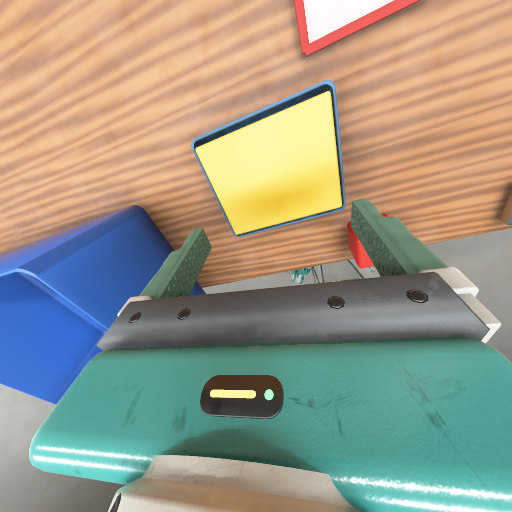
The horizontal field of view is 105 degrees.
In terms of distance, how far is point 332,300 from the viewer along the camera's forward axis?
58 millimetres

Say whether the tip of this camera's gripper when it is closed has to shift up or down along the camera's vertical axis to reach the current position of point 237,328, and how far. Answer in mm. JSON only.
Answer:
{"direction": "down", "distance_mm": 44}

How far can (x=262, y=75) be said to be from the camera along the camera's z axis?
7.33 inches

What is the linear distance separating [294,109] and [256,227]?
0.396 feet

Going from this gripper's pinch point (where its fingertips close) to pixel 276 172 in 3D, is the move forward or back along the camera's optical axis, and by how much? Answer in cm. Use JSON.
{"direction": "forward", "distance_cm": 4.8}

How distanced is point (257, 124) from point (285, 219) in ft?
0.324

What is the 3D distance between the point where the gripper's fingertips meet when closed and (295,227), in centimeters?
14.0

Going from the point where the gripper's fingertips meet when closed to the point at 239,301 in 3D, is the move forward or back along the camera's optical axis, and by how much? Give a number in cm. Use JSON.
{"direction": "back", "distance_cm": 8.4}

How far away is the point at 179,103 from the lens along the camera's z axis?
0.206 m

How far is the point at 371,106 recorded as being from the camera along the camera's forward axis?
0.192 metres

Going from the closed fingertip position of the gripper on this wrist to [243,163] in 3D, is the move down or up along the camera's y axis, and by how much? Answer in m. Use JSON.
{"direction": "up", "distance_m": 0.071}

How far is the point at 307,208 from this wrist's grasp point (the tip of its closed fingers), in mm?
87

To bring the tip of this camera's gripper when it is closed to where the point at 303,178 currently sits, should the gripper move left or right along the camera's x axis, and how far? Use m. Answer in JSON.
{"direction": "right", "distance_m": 0.035}

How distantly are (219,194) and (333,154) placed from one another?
0.402 ft

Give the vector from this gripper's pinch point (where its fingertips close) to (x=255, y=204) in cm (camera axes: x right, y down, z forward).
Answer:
(-1.4, -3.6, 7.2)

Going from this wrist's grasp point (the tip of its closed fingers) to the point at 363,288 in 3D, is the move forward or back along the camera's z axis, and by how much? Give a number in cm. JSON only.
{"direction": "back", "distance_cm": 9.2}

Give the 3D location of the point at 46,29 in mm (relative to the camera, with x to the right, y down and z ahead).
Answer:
(-195, -210, 181)

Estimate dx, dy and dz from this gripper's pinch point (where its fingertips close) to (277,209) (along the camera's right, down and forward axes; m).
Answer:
(0.011, -0.031, 0.073)

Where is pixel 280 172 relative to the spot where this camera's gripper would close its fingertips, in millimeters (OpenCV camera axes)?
(11, -62, 48)

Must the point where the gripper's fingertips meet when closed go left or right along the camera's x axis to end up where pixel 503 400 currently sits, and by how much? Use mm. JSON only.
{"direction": "right", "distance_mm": 29}
